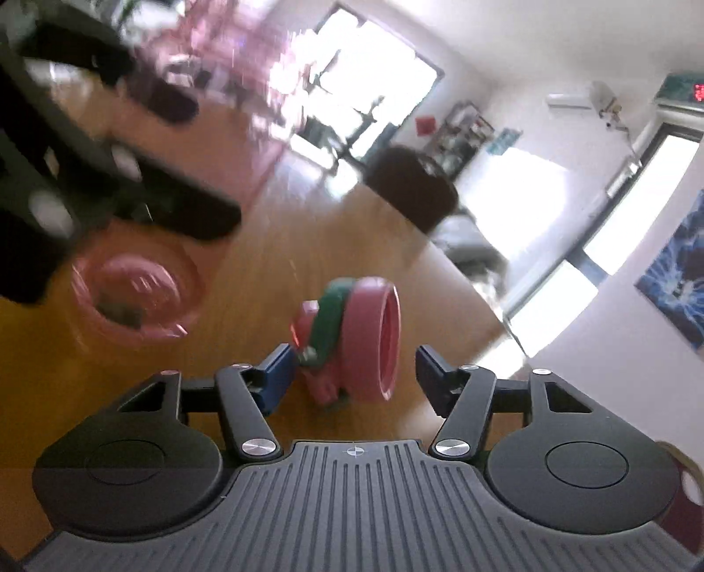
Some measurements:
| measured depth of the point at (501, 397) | 0.3 feet. |
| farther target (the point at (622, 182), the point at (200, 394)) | The point at (622, 182). |
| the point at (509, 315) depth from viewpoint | 6.6 feet. |
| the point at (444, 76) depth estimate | 13.1 feet. |
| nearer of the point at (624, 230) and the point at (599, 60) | The point at (624, 230). |
